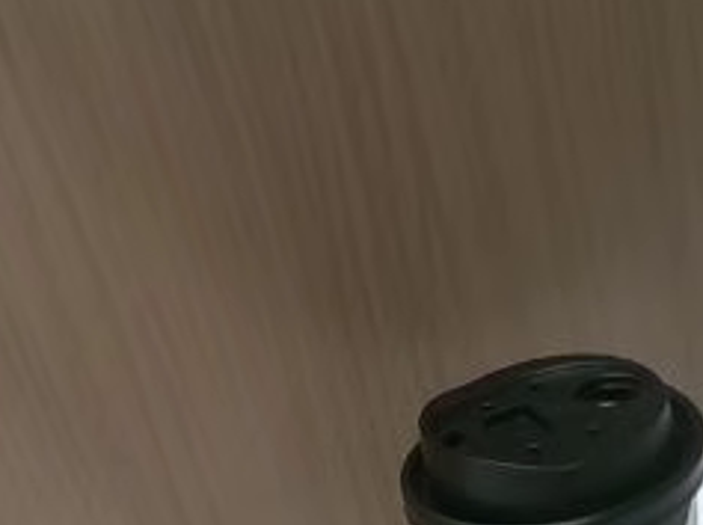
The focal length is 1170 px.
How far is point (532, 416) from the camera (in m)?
0.338
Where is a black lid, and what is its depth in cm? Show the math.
Location: (556, 443)
Endpoints: (403, 467), (702, 423)
Size in pixels = √((702 - 403)² + (467 - 423)²) = 302 px
True size ≈ 8.6 cm
Depth = focal length × true size / size in pixels = 1170 × 8.6 / 302 = 33.3 cm
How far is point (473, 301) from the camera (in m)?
0.422
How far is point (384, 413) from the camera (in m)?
0.421
